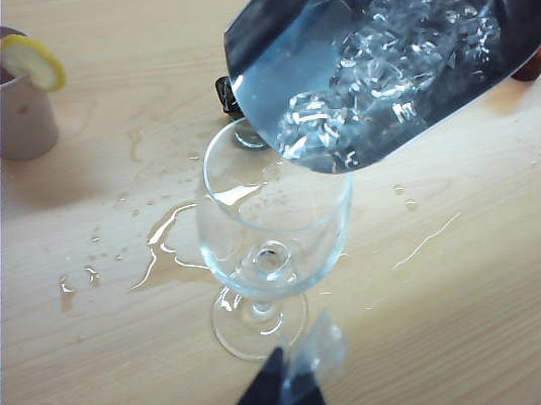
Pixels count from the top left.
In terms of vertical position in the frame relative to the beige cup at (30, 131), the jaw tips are further down.
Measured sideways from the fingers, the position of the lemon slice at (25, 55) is 21.2 cm to the left.
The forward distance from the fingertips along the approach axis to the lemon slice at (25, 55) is 26.5 cm.
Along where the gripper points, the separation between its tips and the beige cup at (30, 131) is 28.6 cm.
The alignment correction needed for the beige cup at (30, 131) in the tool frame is 24.2 cm to the left and 6.8 cm down.
